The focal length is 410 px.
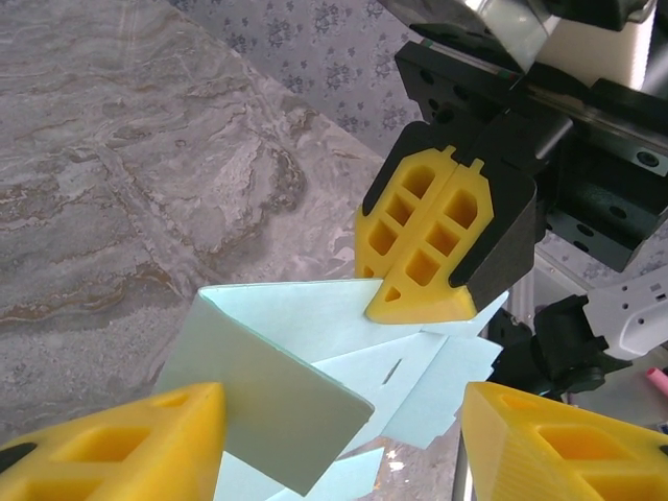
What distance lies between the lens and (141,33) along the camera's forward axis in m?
0.55

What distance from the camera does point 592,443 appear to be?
0.07 meters

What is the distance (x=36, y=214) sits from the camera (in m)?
0.35

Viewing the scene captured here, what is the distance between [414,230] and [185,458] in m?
0.10

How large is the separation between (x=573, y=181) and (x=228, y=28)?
2.297 feet

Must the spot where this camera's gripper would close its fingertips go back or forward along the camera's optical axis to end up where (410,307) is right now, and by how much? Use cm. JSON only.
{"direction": "forward", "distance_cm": 4.6}

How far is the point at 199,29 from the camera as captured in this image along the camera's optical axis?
0.62 meters

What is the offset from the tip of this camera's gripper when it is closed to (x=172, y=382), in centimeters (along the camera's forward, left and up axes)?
(0.2, 4.0, 0.5)

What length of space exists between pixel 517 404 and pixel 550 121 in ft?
0.28

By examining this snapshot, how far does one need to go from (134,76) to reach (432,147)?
488mm

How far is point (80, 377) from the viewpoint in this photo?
0.30 metres

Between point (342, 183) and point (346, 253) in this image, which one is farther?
point (342, 183)

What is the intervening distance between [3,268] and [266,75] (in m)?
0.45

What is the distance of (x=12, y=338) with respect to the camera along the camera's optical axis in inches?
11.65

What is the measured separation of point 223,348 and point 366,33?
2.078ft

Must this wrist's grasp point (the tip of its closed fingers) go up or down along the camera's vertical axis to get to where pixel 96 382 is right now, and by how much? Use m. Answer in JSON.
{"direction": "down", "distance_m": 0.064}

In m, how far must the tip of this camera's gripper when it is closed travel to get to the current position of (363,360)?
0.08

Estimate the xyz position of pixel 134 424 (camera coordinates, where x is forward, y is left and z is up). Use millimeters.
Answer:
(71, 36, -30)

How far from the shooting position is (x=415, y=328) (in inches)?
7.46

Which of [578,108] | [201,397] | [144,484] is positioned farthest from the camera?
[578,108]

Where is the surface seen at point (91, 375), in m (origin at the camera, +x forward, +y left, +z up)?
(0.307, 0.188, -0.094)

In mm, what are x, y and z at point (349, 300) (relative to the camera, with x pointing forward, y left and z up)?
(137, -3, -16)

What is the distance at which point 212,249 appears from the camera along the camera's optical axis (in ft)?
1.37

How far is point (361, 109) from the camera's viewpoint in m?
0.69

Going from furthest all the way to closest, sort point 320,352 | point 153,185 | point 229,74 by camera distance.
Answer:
point 229,74
point 153,185
point 320,352

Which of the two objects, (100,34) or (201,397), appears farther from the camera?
(100,34)

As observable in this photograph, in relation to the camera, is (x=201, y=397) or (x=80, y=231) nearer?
(x=201, y=397)
